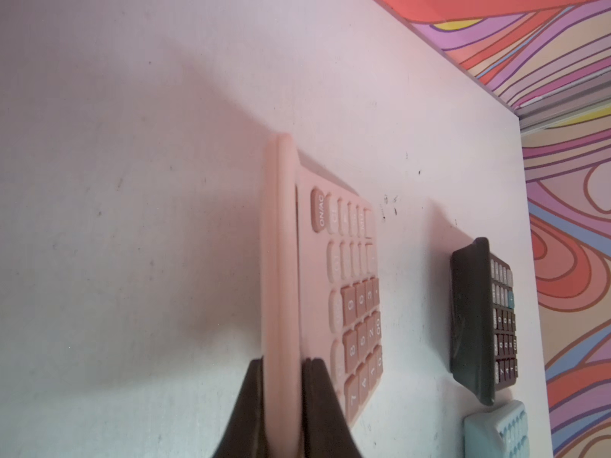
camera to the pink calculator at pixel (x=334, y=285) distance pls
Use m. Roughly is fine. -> 0.11 metres.
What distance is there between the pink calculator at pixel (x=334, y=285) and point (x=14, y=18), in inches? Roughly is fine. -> 7 inches.
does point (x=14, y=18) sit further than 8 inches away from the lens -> Nope.
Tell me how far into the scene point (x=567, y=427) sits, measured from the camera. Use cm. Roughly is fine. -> 39 centimetres.
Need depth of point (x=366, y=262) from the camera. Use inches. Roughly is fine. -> 6 inches.
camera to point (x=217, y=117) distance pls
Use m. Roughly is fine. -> 0.14 metres.
